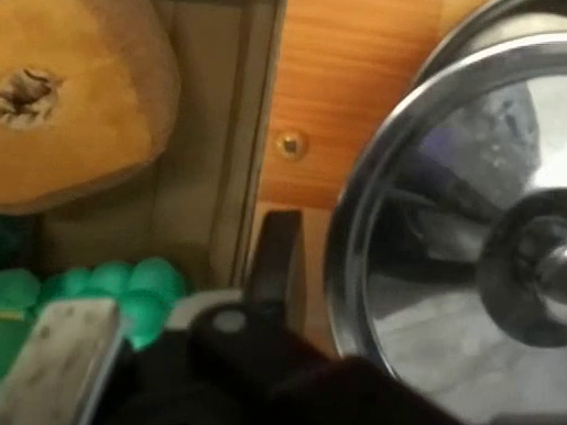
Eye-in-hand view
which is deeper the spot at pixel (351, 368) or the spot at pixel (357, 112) the spot at pixel (357, 112)
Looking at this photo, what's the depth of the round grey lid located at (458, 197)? 165mm
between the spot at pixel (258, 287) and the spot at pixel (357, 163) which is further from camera the spot at pixel (357, 163)
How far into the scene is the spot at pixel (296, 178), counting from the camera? 198mm
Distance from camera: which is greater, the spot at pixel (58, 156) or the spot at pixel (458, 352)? the spot at pixel (58, 156)
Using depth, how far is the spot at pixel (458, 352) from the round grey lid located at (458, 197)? 35mm
